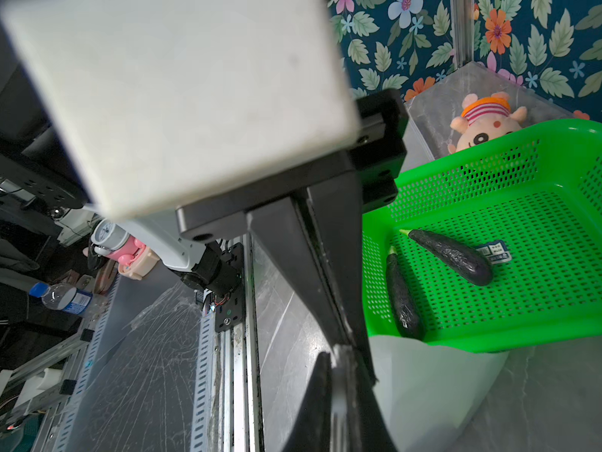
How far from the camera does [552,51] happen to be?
16.24 inches

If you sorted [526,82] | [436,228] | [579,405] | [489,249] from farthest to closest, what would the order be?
[526,82] → [436,228] → [489,249] → [579,405]

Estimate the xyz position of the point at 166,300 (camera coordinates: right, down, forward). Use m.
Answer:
(-0.342, 0.181, 0.717)

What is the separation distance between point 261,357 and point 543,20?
0.774 meters

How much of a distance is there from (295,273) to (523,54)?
0.696 metres

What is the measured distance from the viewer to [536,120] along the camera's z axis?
0.438 meters

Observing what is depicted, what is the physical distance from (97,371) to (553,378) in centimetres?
91.8

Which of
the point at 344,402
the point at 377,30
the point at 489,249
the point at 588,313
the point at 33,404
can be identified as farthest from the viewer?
the point at 33,404

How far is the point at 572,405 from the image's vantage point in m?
0.255

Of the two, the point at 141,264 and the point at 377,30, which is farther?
the point at 141,264

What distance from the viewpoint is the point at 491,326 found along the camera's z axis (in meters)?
0.326

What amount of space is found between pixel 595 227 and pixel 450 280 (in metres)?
0.208

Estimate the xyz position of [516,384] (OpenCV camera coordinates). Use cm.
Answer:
(26.6, 18.3, 28.8)

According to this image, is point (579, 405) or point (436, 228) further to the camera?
point (436, 228)

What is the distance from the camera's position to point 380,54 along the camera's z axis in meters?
0.642

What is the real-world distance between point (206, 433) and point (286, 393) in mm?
162

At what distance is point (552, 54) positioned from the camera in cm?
41.5

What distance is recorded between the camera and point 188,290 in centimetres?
69.2

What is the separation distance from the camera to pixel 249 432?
43.0 centimetres

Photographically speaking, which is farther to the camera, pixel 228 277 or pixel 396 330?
pixel 228 277

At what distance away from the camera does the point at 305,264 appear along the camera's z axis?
9.4 cm

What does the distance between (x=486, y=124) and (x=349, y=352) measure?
468 mm

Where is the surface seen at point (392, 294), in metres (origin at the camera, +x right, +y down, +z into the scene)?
(0.145, 0.100, 0.387)
